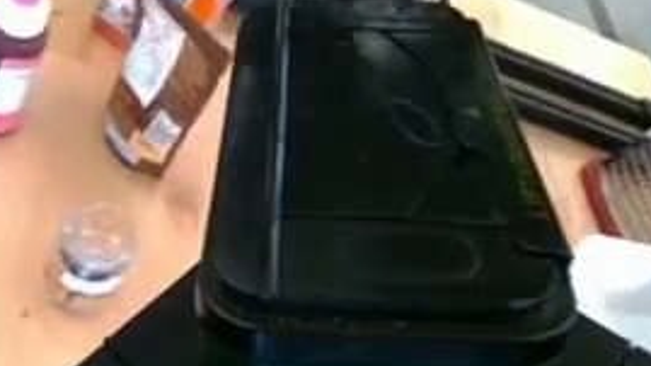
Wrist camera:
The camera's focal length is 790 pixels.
How far off is pixel (366, 163) from whoever took this picture in m? Leave out the unit.
0.078
Give the depth of pixel (577, 122) relative to the camera. Give it in m. Leave out the unit.
0.733
Compute the depth of pixel (158, 287) in camera coordinates. Give it in m. Leave out the unit.
0.446
